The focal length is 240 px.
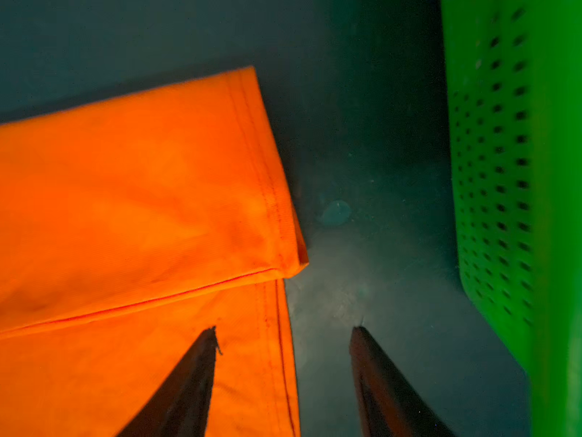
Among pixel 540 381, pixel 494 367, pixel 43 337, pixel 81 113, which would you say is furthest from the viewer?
pixel 494 367

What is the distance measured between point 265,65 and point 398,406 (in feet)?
0.48

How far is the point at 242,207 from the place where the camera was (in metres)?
0.14

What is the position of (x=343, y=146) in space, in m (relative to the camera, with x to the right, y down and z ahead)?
(0.031, -0.040, 0.144)

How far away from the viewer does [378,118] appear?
14.1 cm

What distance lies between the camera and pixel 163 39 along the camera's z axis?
0.13 m

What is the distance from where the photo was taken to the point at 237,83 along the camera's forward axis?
128 millimetres

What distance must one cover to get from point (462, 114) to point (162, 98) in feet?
0.51

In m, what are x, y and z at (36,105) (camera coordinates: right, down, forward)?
(-0.149, -0.062, 0.132)

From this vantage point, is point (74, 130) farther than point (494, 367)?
No

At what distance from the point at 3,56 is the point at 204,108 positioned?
120 millimetres

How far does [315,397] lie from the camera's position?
0.610ft

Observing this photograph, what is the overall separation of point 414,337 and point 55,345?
0.807 ft

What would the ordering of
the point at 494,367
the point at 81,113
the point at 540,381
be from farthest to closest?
the point at 494,367
the point at 81,113
the point at 540,381

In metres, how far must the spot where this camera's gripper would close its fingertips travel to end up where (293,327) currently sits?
0.08

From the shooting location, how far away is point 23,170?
0.13 meters

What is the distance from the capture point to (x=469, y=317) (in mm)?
173

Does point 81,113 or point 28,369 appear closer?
point 81,113

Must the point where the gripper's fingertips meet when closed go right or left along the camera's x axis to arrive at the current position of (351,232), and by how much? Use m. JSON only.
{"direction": "right", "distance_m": 0.044}

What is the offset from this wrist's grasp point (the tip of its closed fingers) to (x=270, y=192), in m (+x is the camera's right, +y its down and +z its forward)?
(-0.006, -0.060, 0.043)

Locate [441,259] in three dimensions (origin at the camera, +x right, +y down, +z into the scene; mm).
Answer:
(95, 24, 163)

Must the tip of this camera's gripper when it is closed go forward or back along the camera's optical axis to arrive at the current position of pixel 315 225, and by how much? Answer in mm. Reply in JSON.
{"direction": "forward", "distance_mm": 59}

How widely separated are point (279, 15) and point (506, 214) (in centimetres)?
13.7

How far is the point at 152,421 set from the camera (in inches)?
2.27

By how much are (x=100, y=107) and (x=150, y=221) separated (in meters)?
0.07

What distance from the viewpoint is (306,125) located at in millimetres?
141

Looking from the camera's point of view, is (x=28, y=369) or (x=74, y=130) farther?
(x=28, y=369)
